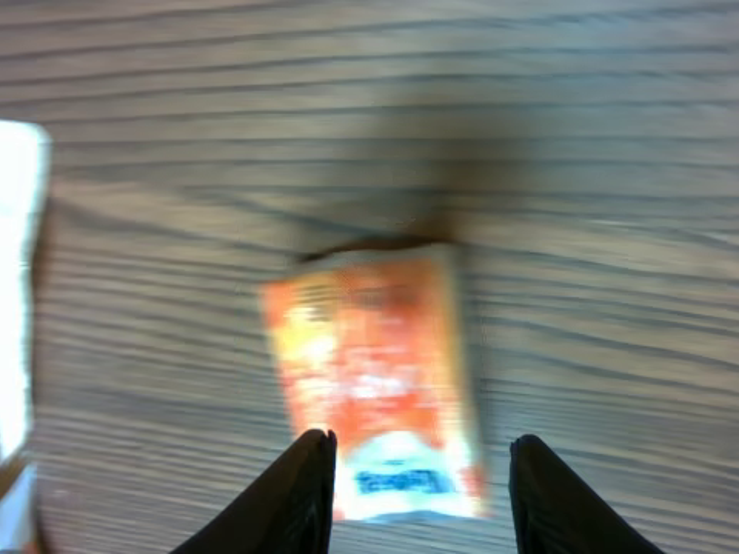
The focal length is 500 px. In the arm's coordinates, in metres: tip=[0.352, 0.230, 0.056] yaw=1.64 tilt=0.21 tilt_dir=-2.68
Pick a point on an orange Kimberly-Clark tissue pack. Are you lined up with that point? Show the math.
Orange Kimberly-Clark tissue pack: at (361, 313)
Where the gripper would land: (437, 381)
Gap right in the picture ≈ -0.019 m
Gap up in the picture ≈ 0.017 m
Picture right, in the arm's axes = (cos(yaw), sin(yaw)) = (cos(1.64), sin(1.64)) = (-0.069, 0.998)
Picture up, in the arm's axes = (-sin(yaw), cos(yaw)) = (-0.998, -0.069)
Move = gap right × picture right + gap up × picture up = -0.019 × (-0.069, 0.998) + 0.017 × (-0.998, -0.069) = (-0.016, -0.020) m
Goal = tip + move = (0.352, 0.230) + (-0.016, -0.020) = (0.336, 0.210) m
Length of the move = √((-0.016)² + (-0.020)²) = 0.026 m
Lined up (within 0.02 m)? 0.026 ≥ 0.02, so no
